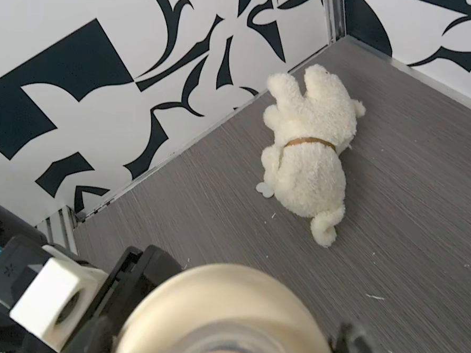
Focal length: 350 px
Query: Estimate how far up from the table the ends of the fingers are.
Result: 16.5 in
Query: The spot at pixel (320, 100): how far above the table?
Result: 4.1 in
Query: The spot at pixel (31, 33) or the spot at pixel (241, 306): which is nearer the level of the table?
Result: the spot at pixel (31, 33)
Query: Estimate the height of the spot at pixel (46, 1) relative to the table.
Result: 13.7 in
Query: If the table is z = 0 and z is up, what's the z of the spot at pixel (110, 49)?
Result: 9.2 in
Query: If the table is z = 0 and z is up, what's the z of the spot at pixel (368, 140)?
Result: 0.0 in
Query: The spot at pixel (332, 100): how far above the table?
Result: 4.0 in
